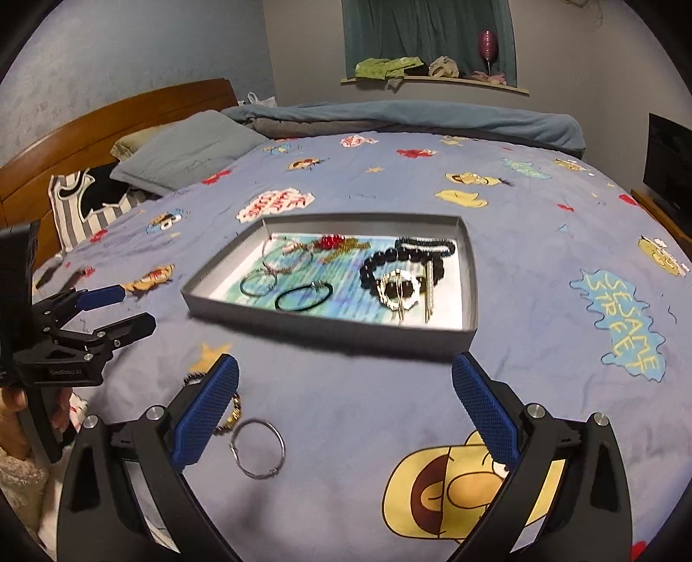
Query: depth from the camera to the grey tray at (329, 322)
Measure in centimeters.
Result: 19.8
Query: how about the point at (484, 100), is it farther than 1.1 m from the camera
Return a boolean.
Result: true
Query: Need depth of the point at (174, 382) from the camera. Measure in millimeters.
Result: 211
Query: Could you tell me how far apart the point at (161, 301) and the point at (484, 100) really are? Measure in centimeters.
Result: 245.0
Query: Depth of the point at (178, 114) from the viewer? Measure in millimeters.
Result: 1073
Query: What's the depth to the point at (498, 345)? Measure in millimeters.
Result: 187
